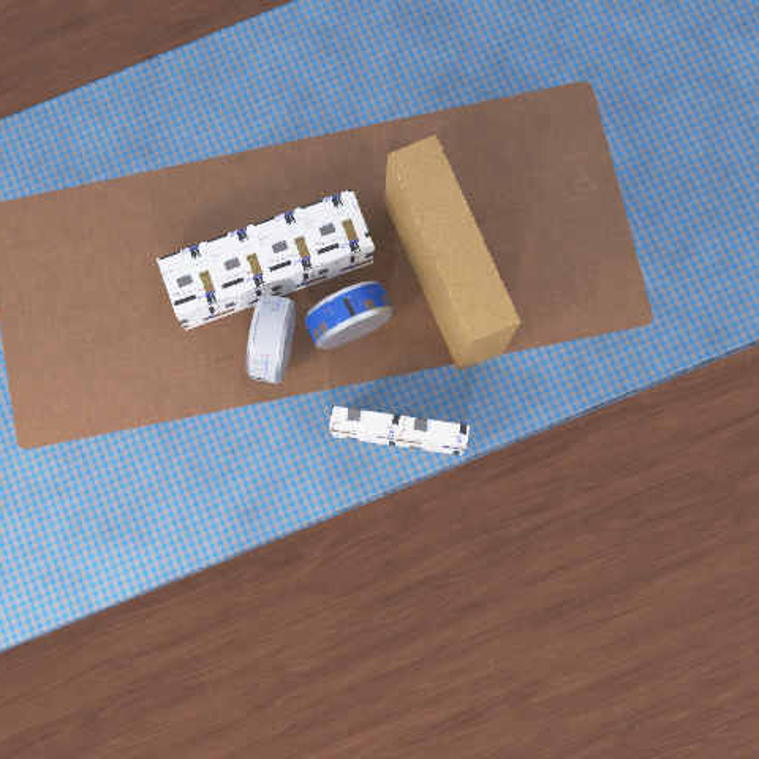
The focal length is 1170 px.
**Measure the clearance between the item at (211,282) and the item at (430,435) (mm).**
138

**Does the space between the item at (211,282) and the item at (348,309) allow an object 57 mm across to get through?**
No

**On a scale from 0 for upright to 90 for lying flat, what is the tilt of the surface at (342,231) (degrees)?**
90

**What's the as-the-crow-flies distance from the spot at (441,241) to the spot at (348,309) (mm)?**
112

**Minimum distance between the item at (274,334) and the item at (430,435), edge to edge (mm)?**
59

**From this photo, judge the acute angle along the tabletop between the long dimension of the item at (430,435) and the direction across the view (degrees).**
8

